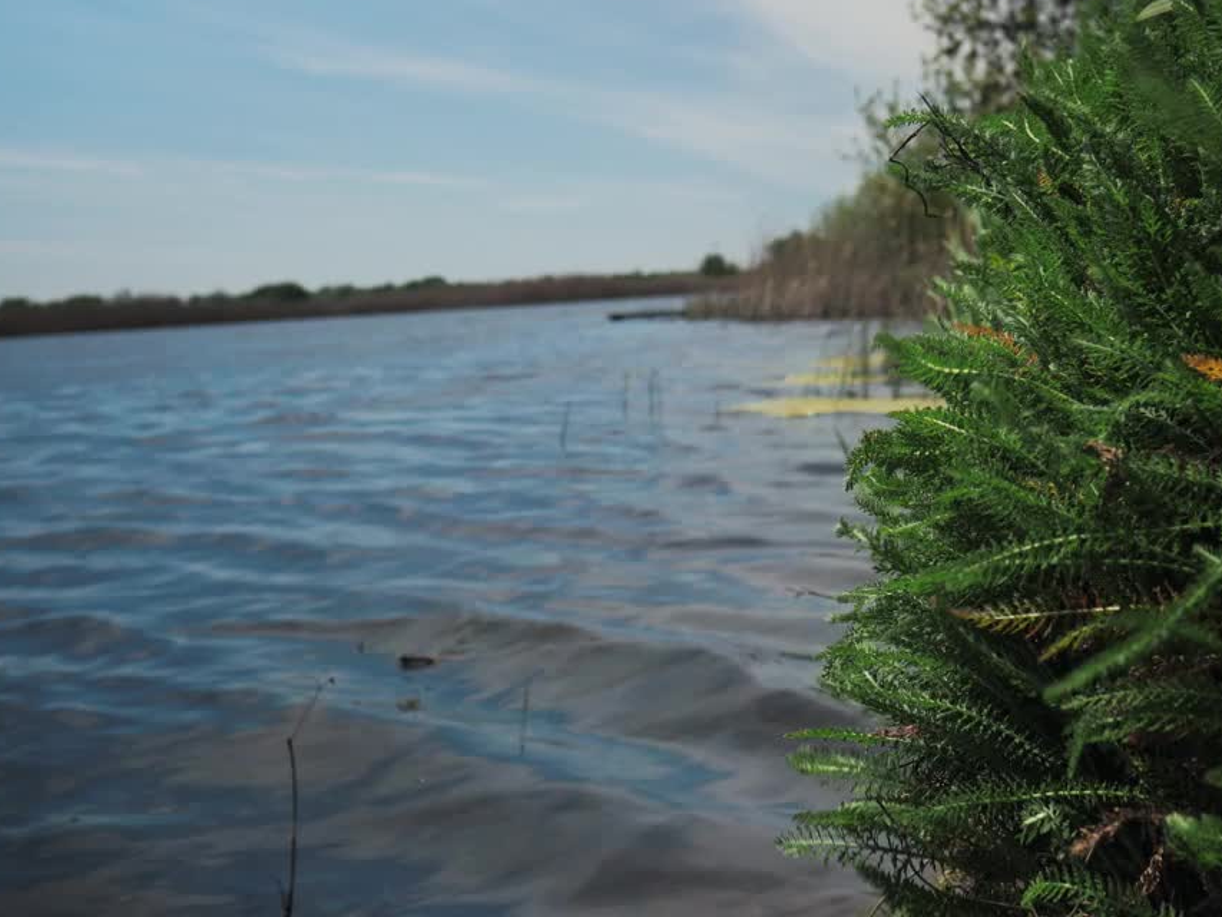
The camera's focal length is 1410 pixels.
Can you tell how far the thin twig in water located at (292, 768) is from the camera? I need it in m. Answer in JSON.
=> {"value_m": 1.32}
